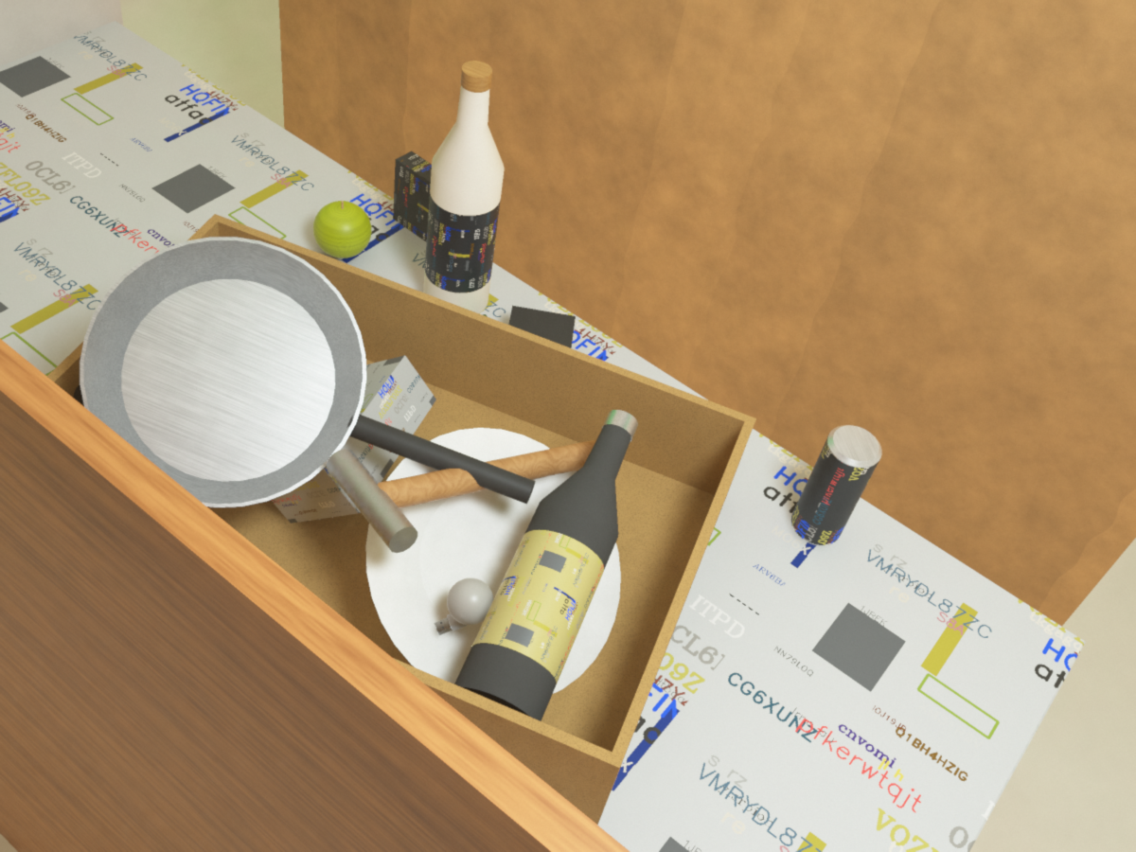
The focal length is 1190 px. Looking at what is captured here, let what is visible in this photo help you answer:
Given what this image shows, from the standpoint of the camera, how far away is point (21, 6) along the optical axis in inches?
60.46

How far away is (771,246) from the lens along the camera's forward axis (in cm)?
156.9

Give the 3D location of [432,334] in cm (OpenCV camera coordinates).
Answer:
(-14.1, -9.5, 123.0)

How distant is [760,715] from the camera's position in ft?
3.523

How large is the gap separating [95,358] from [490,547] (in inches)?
15.01

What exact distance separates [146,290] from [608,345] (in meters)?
0.527

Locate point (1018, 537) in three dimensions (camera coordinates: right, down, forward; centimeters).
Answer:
(59.7, 14.8, 157.5)

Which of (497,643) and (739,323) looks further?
(739,323)

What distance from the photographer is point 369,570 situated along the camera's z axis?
1.006 meters

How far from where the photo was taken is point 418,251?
1.430 meters

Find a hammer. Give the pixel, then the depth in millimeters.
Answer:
(434,486), 1016 millimeters

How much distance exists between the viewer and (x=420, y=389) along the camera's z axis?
1172mm

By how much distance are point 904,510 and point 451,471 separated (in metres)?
0.867

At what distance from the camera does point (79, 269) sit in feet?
4.362

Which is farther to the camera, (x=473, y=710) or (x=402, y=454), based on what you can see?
(x=402, y=454)

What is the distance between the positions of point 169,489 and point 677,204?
1.194 meters

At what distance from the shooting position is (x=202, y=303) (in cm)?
107.6

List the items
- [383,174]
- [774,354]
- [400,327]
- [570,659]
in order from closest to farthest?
[570,659], [400,327], [774,354], [383,174]
